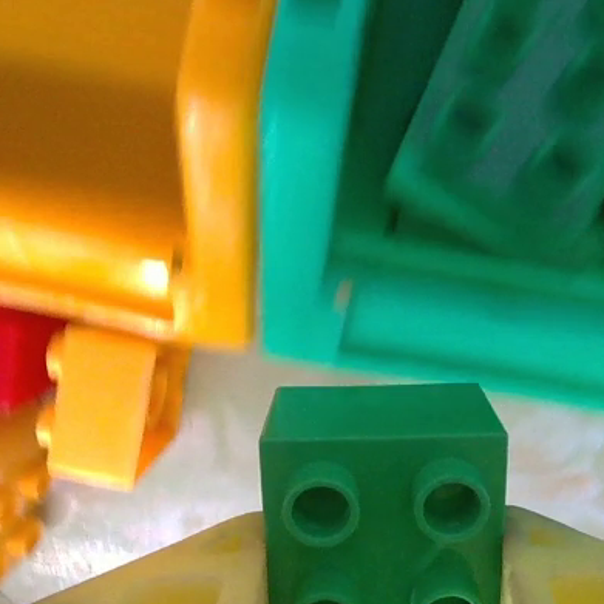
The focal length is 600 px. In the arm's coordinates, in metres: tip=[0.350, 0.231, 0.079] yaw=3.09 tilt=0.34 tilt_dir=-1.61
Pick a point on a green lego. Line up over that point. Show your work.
Green lego: at (383, 499)
Spot straight below the gripper: (383, 542)
Error right in the picture ≈ 0.001 m
Error up in the picture ≈ 0.014 m
Picture right, in the arm's axes = (cos(yaw), sin(yaw)) = (cos(3.09), sin(3.09)) = (-0.999, 0.052)
Picture up, in the arm's axes = (-sin(yaw), cos(yaw)) = (-0.052, -0.999)
Move = error right × picture right + error up × picture up = 0.001 × (-0.999, 0.052) + 0.014 × (-0.052, -0.999) = (-0.002, -0.014) m
Target = tip + move = (0.350, 0.231) + (-0.002, -0.014) = (0.348, 0.217) m
Length of the move = √((-0.002)² + (-0.014)²) = 0.014 m
Lined up to begin with (within 0.02 m)? 0.014 < 0.02, so yes
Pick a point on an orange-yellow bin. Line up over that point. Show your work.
Orange-yellow bin: at (59, 121)
Spot straight below the gripper: (383, 542)
Error right in the picture ≈ -0.075 m
Error up in the picture ≈ 0.079 m
Picture right, in the arm's axes = (cos(yaw), sin(yaw)) = (cos(3.09), sin(3.09)) = (-0.999, 0.052)
Picture up, in the arm's axes = (-sin(yaw), cos(yaw)) = (-0.052, -0.999)
Move = error right × picture right + error up × picture up = -0.075 × (-0.999, 0.052) + 0.079 × (-0.052, -0.999) = (0.071, -0.083) m
Target = tip + move = (0.350, 0.231) + (0.071, -0.083) = (0.421, 0.148) m
Length of the move = √(0.071² + (-0.083)²) = 0.109 m
Lined up to begin with (within 0.02 m)? 0.109 ≥ 0.02, so no
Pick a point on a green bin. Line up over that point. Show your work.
Green bin: at (522, 314)
Spot straight below the gripper: (383, 542)
Error right in the picture ≈ 0.027 m
Error up in the picture ≈ 0.033 m
Picture right, in the arm's axes = (cos(yaw), sin(yaw)) = (cos(3.09), sin(3.09)) = (-0.999, 0.052)
Picture up, in the arm's axes = (-sin(yaw), cos(yaw)) = (-0.052, -0.999)
Move = error right × picture right + error up × picture up = 0.027 × (-0.999, 0.052) + 0.033 × (-0.052, -0.999) = (-0.029, -0.032) m
Target = tip + move = (0.350, 0.231) + (-0.029, -0.032) = (0.321, 0.199) m
Length of the move = √((-0.029)² + (-0.032)²) = 0.043 m
Lined up to begin with (within 0.02 m)? 0.043 ≥ 0.02, so no
